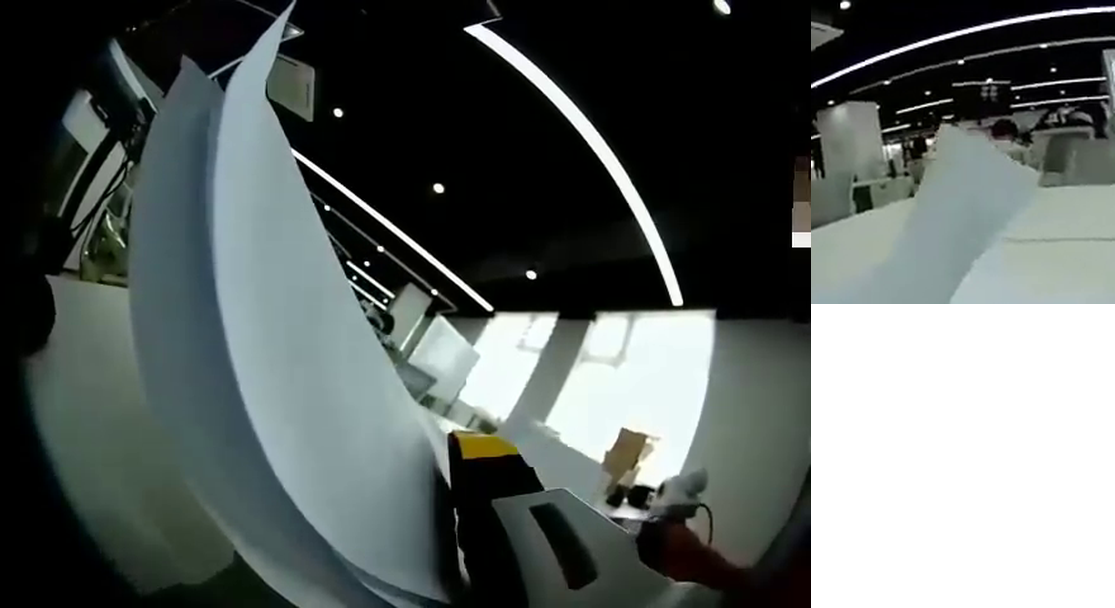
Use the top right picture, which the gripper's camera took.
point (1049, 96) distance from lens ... 5.86 m
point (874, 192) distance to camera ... 3.61 m
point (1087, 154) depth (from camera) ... 1.24 m
